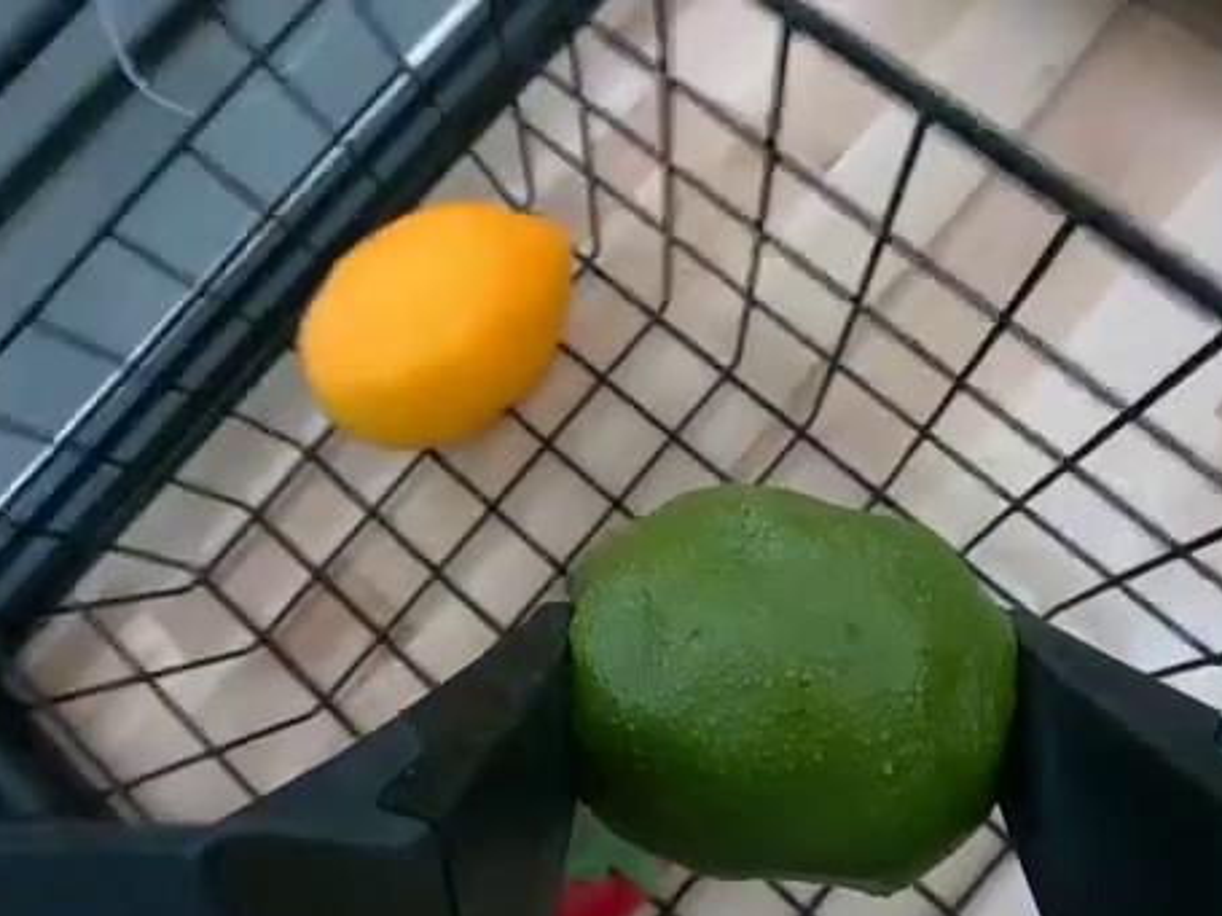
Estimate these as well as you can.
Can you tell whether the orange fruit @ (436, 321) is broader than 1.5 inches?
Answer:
yes
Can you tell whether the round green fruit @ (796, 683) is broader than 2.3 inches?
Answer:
no
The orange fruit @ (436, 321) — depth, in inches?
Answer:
8.5 inches
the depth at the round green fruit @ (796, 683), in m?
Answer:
0.083 meters
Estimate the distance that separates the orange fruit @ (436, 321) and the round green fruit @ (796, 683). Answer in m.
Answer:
0.164 meters
